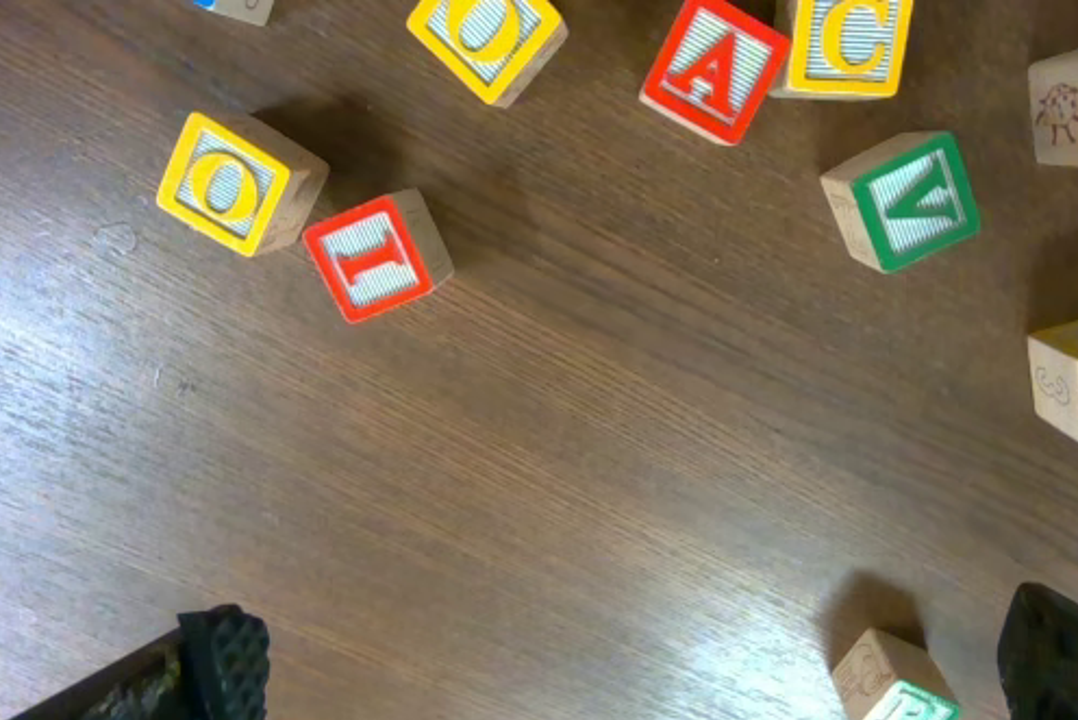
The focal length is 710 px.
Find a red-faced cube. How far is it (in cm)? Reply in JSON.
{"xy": [724, 53], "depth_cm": 18.6}
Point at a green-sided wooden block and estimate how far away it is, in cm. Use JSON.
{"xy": [898, 192], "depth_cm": 19.8}
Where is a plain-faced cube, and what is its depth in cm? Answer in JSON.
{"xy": [887, 681], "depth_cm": 25.7}
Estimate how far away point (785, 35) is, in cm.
19.1
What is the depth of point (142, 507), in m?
0.27
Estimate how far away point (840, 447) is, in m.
0.26
